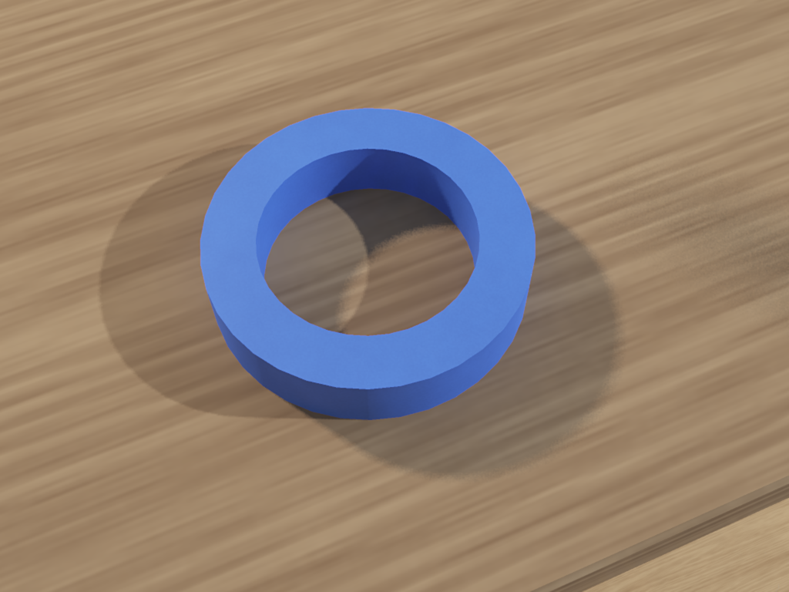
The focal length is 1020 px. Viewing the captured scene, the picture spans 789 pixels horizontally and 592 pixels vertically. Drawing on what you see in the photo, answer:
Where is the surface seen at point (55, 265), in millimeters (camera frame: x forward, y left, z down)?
(369, 123, -11)

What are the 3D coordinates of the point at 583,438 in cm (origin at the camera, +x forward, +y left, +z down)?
(33.4, -6.2, 4.7)

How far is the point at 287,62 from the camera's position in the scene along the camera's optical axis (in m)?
0.42

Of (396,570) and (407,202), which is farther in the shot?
(407,202)

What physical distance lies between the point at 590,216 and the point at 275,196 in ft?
0.38

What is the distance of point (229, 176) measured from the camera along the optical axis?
35.9cm

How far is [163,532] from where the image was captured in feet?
1.05

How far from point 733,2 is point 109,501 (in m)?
0.32

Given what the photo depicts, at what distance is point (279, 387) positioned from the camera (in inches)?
13.18

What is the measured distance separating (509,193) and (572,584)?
0.13 m

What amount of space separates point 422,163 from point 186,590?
0.540ft

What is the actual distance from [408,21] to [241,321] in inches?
6.63

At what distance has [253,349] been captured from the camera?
32.5 cm

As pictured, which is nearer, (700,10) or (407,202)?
(407,202)

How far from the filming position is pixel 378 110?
0.37m

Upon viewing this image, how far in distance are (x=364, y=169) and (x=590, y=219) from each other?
86mm

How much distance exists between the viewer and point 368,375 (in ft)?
1.05

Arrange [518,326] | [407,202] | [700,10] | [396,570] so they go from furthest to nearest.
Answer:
1. [700,10]
2. [407,202]
3. [518,326]
4. [396,570]

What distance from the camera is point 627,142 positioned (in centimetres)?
39.6

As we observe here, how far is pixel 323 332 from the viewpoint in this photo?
327 millimetres

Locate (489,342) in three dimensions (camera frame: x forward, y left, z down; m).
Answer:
(0.325, -0.030, 0.015)

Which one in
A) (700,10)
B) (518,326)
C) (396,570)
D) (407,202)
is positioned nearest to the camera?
(396,570)

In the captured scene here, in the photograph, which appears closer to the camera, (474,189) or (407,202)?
(474,189)
